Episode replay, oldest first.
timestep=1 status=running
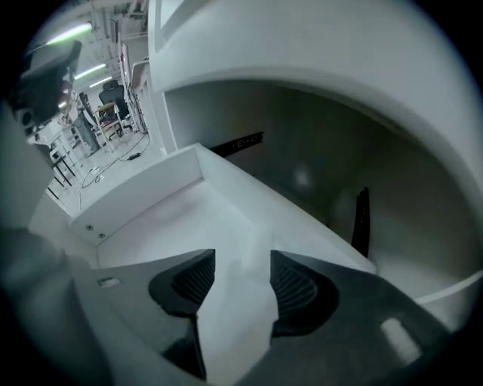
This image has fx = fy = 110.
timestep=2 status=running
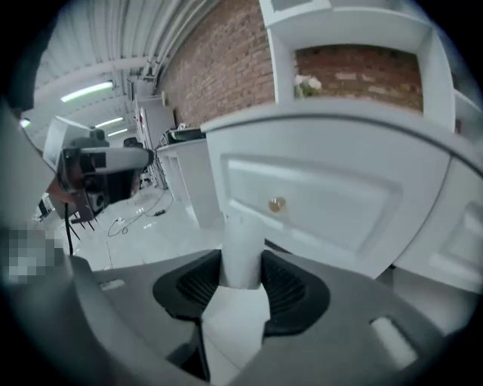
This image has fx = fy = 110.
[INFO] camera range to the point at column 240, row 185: 24.9 centimeters.
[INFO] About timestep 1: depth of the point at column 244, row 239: 15.8 centimeters.
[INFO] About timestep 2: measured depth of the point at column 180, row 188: 109.5 centimeters.
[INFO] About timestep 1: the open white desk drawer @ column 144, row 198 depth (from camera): 16.6 centimeters.
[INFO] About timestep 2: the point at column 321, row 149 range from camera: 11.6 centimeters.
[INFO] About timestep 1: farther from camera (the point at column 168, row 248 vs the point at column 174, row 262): The point at column 168, row 248.
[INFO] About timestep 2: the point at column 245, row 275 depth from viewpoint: 9.0 centimeters.
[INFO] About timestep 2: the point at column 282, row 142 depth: 14.8 centimeters.
